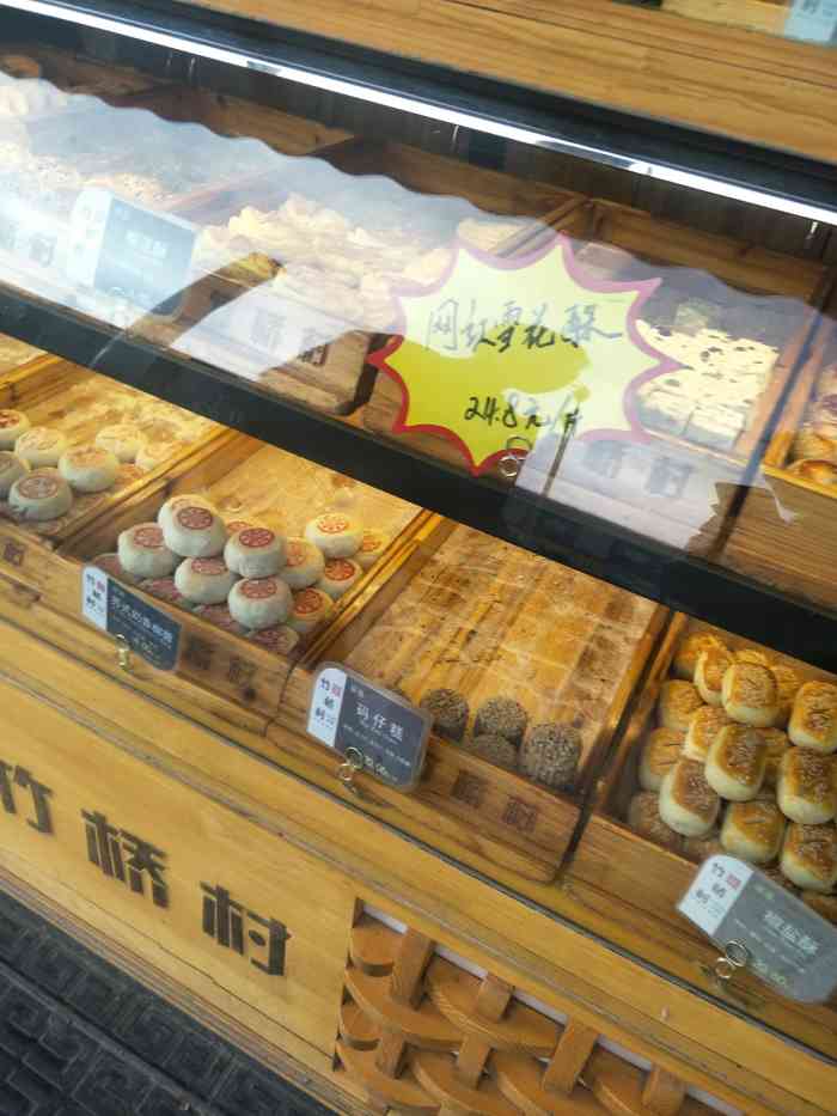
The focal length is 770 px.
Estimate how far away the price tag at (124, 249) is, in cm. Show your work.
Opposite edges: (70, 227), (191, 276)
Real size ≈ 9.8 cm
Apparent size = √((191 - 70)² + (276 - 227)²) = 131 px
Depth = focal length × real size / apparent size = 770 × 9.8 / 131 = 57.6 cm
